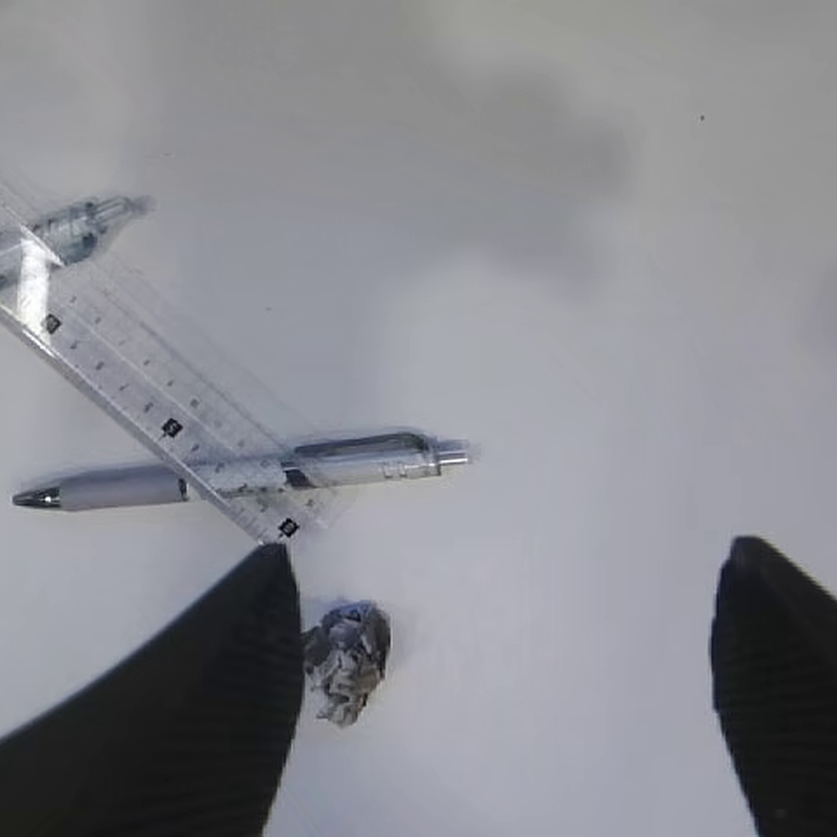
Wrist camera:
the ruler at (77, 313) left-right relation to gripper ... Left
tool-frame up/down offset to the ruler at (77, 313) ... 2.1 cm down
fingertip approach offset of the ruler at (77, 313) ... 16.8 cm
